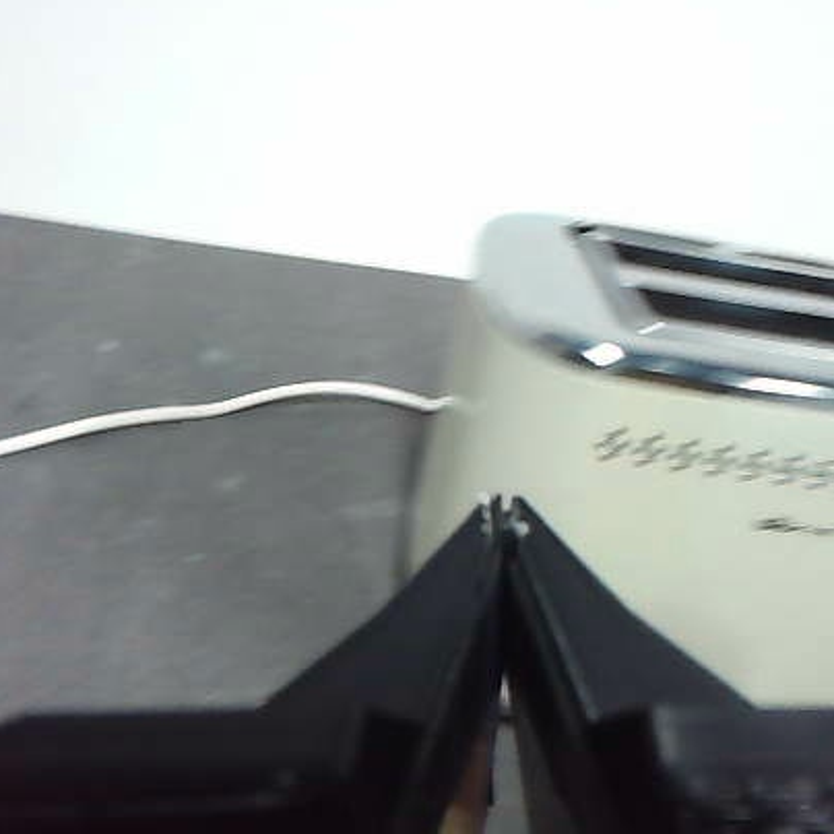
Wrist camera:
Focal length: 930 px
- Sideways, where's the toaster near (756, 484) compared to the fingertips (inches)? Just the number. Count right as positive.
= +3.6
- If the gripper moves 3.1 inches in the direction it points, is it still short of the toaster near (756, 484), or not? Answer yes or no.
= yes
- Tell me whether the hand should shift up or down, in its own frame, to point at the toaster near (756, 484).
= down
